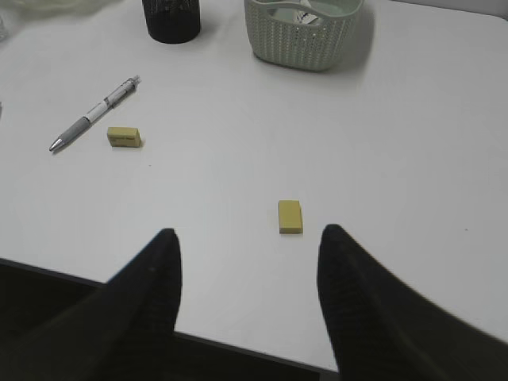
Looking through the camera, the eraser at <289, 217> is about 377 millimeters away.
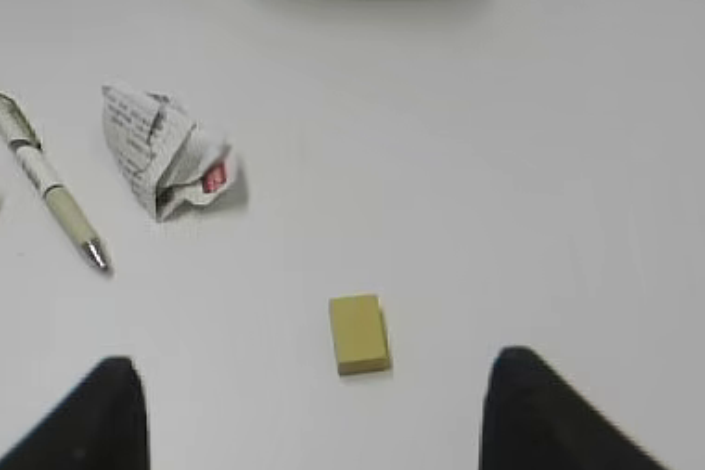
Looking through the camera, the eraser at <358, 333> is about 379 millimeters away.
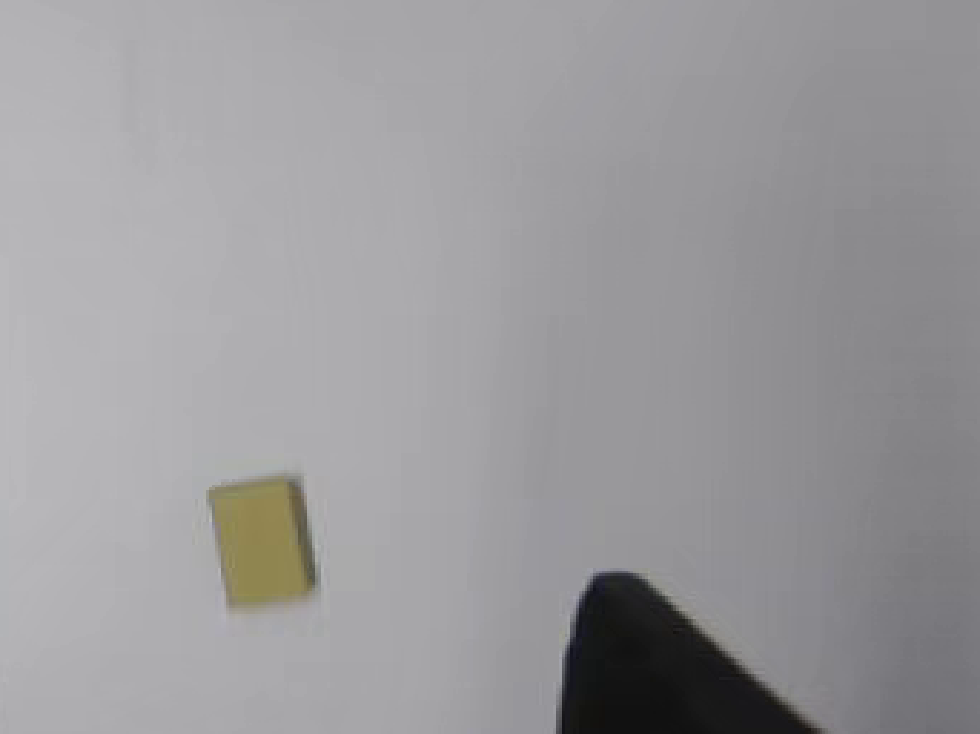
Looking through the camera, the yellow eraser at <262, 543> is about 360 millimeters away.
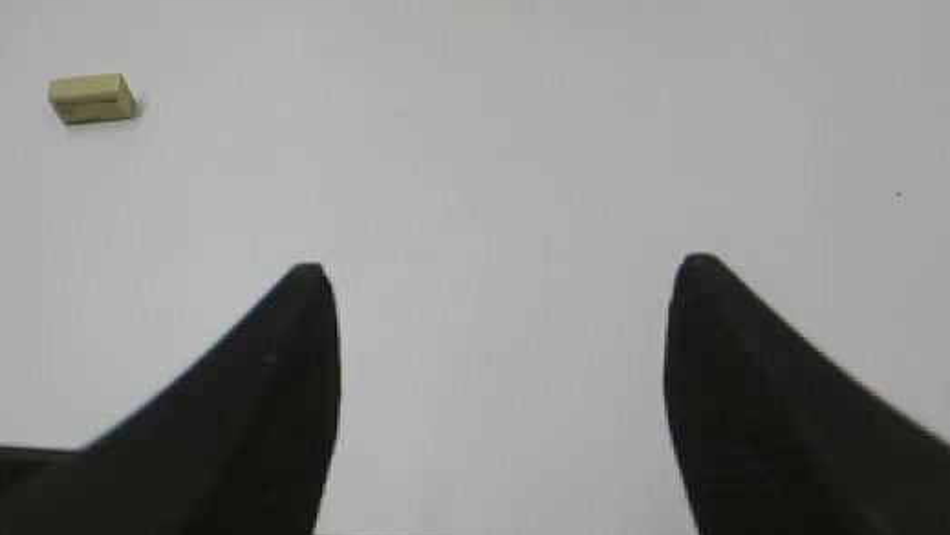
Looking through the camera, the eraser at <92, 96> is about 408 millimeters away.
